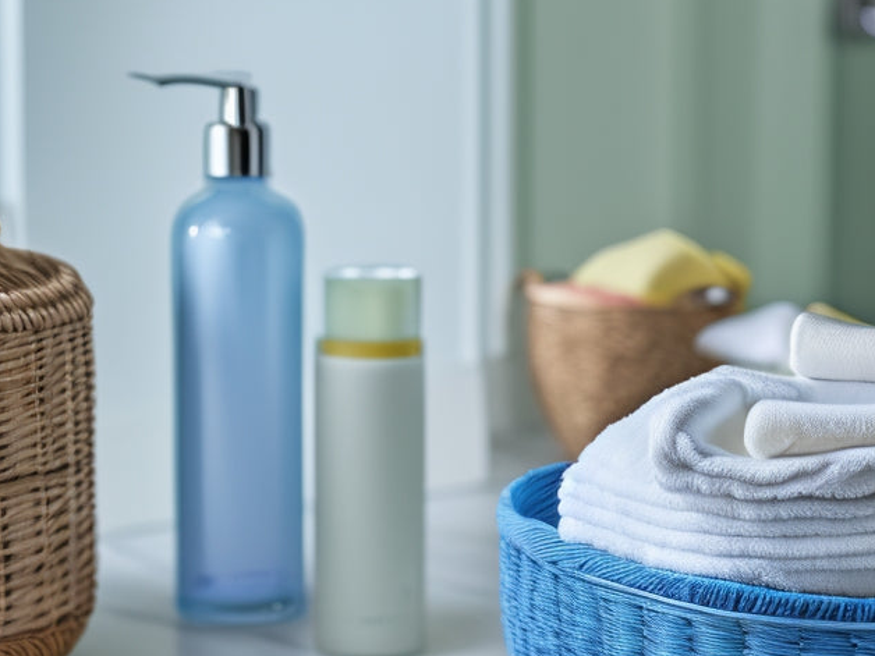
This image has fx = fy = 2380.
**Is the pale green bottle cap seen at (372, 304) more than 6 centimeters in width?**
no

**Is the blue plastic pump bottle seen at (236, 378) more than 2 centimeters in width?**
yes

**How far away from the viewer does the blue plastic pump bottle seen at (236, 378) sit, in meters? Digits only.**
0.941

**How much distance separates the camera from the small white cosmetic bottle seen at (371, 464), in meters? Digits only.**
0.913

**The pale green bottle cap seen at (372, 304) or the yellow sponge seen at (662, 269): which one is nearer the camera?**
pale green bottle cap

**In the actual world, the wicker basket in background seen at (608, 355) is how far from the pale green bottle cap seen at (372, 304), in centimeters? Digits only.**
24.1

